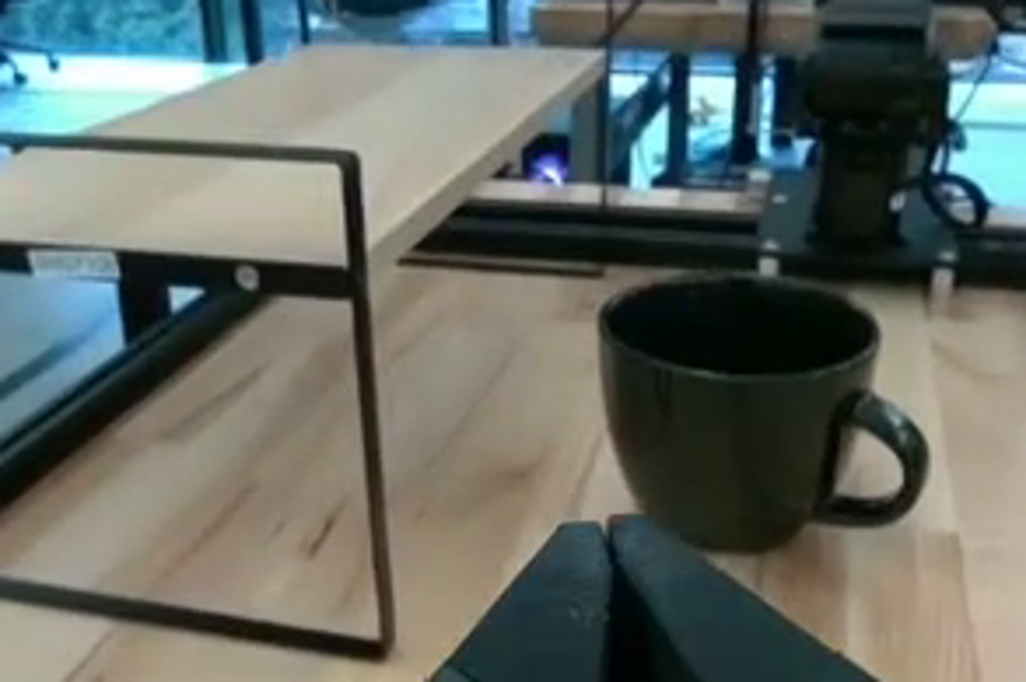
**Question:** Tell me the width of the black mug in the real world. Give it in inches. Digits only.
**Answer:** 3.9

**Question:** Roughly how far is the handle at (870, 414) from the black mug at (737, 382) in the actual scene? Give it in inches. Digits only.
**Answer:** 2.4

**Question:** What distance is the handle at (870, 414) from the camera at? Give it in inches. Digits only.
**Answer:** 16.8

